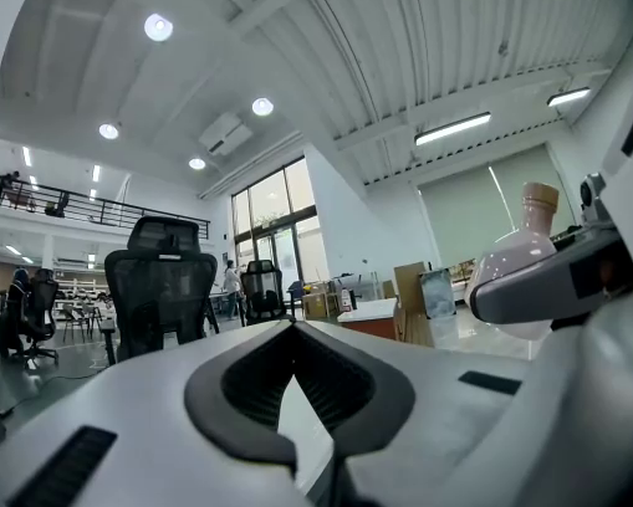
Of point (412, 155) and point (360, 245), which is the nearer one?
point (412, 155)

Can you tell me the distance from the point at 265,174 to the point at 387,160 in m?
4.053

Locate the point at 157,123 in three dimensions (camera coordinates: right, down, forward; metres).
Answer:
(-4.137, -3.361, 3.160)

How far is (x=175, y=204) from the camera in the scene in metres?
4.979

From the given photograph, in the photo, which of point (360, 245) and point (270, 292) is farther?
point (360, 245)

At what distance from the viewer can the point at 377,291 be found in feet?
12.416

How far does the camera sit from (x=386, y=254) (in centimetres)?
395.9

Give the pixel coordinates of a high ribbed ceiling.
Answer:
[418, 22]

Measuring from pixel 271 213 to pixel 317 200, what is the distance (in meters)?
1.760

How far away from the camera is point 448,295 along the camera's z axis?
10.140ft

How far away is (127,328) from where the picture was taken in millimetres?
568

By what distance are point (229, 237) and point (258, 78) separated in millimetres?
5520

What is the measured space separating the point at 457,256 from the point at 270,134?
18.610ft

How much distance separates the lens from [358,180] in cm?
355.7

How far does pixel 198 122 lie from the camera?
3661mm

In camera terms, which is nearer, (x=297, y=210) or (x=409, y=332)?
(x=409, y=332)

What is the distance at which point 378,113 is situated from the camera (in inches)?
78.90

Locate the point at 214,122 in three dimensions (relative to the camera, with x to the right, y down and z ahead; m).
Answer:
(-2.624, -3.431, 3.751)
